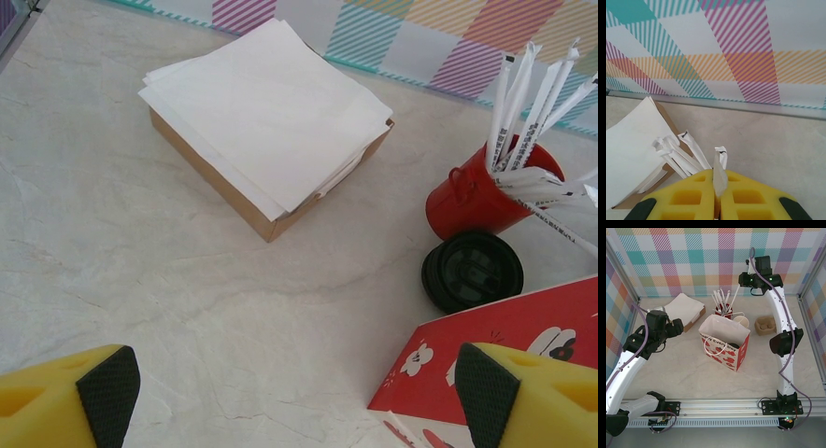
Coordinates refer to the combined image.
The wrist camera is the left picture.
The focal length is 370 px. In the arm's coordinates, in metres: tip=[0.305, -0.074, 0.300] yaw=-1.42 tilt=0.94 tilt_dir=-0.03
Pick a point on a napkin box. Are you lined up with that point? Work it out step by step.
Napkin box: pixel (271, 121)
Spot straight below the gripper: (222, 396)
Offset right in the picture ≈ 0.027 m
Offset up in the picture ≈ 0.271 m
Picture right, in the arm's axes = (cos(yaw), sin(yaw)) = (cos(-1.42), sin(-1.42)) = (0.150, -0.989)
Picture up, in the arm's axes = (-sin(yaw), cos(yaw)) = (0.989, 0.150)
Move = offset right × picture right + offset up × picture up = 0.027 × (0.150, -0.989) + 0.271 × (0.989, 0.150) = (0.272, 0.014) m
Target = tip + move = (0.305, -0.074) + (0.272, 0.014) = (0.577, -0.060) m
Length of the move = √(0.272² + 0.014²) = 0.272 m
Lined up (within 0.02 m)? 0.272 ≥ 0.02, so no
